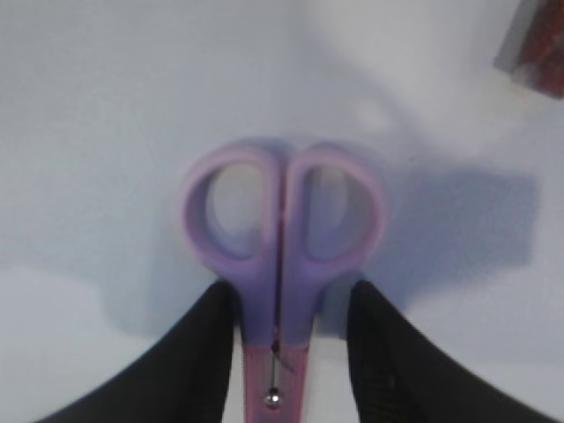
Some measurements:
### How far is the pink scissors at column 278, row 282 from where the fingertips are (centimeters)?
Roughly 1.5 centimeters.

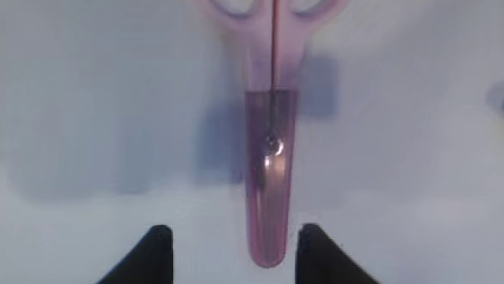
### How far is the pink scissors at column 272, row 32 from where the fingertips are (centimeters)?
Roughly 7.3 centimeters.

